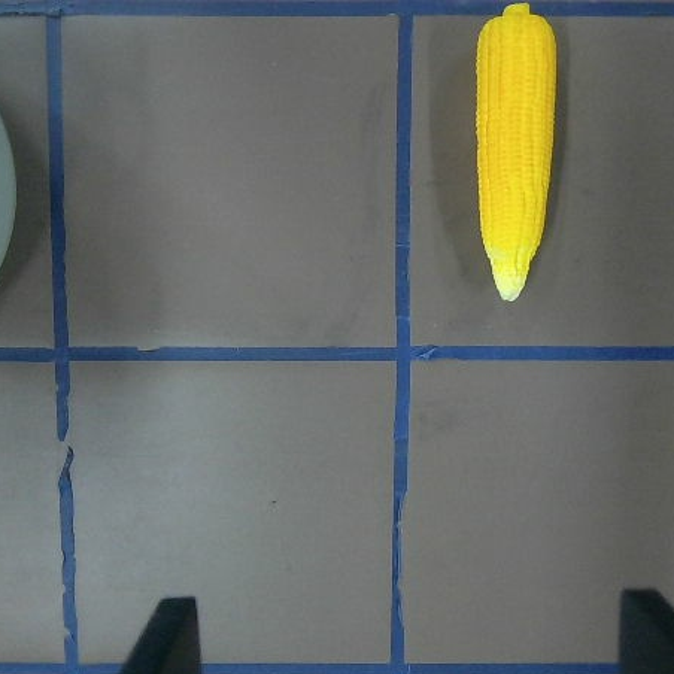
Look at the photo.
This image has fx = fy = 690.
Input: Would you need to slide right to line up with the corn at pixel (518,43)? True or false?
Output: true
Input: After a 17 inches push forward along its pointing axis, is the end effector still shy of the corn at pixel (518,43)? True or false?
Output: false
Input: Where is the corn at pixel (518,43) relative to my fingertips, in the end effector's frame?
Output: right 3.5 inches, up 8.9 inches and forward 11.8 inches
